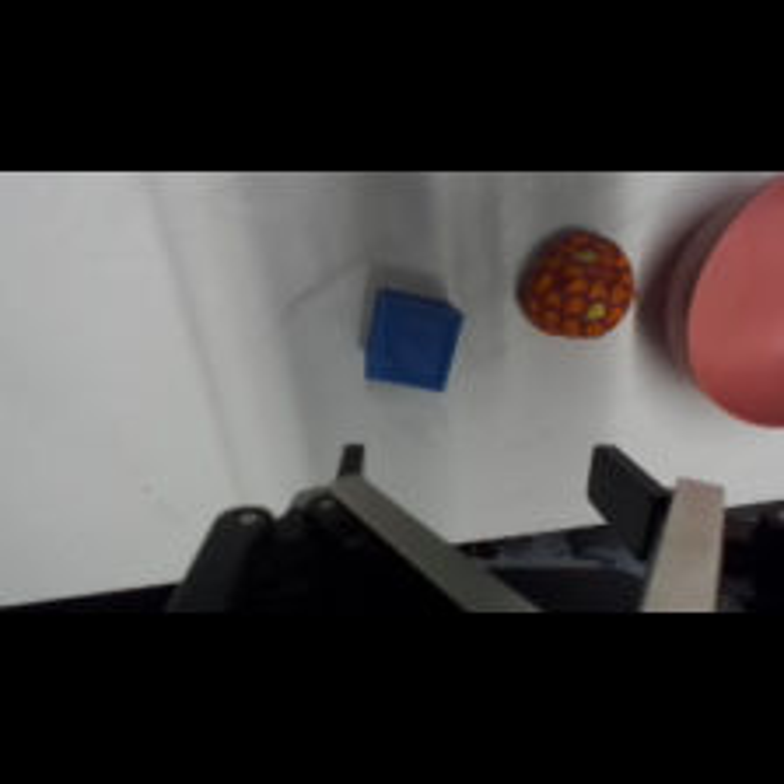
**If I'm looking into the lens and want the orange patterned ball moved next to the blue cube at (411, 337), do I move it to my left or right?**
right

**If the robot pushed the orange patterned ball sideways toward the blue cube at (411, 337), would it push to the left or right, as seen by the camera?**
left

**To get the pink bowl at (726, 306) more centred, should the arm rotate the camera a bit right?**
yes

